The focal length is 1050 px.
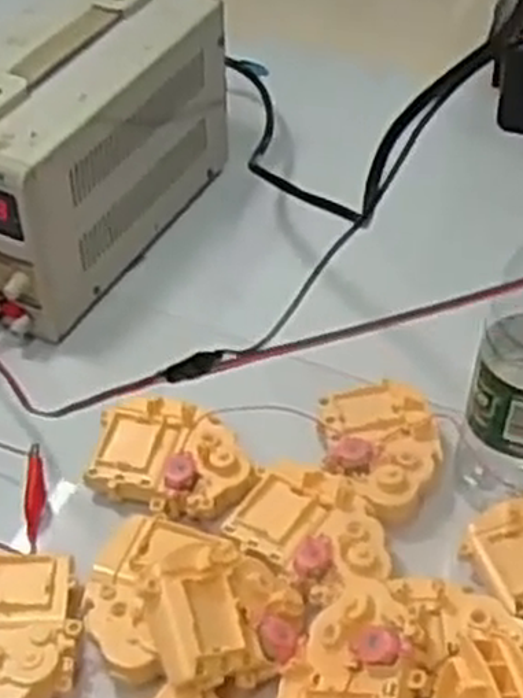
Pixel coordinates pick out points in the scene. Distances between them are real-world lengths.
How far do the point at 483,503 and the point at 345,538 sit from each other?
101 mm

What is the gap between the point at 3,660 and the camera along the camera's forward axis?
0.538m

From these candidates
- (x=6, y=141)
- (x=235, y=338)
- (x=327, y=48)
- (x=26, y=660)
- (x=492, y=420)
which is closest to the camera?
(x=26, y=660)

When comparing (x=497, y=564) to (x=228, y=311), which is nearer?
(x=497, y=564)

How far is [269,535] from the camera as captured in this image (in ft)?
1.969

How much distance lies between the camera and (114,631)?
55.4 centimetres

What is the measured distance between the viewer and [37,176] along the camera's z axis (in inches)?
26.18

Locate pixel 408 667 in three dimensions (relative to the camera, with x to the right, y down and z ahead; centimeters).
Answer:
(7.3, 15.8, 51.8)

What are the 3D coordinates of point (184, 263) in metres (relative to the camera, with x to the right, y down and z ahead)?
(-0.060, -0.066, 0.829)

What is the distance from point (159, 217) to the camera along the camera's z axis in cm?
81.7

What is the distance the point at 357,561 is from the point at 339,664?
7.1 centimetres

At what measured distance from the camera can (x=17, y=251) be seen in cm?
69.1

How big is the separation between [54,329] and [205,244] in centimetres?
16.5

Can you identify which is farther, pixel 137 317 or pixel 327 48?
pixel 327 48

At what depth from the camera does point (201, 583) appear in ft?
1.739

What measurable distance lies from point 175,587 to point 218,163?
453mm

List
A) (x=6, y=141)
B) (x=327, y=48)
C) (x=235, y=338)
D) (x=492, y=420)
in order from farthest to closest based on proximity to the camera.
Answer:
1. (x=327, y=48)
2. (x=235, y=338)
3. (x=6, y=141)
4. (x=492, y=420)

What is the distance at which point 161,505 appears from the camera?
0.630 m

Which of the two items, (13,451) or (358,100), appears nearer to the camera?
(13,451)

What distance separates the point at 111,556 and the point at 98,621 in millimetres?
42

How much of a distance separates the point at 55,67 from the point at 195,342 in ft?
0.684

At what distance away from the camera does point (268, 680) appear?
0.544 meters

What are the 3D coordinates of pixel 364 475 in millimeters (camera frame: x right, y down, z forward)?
(62, 76, 631)
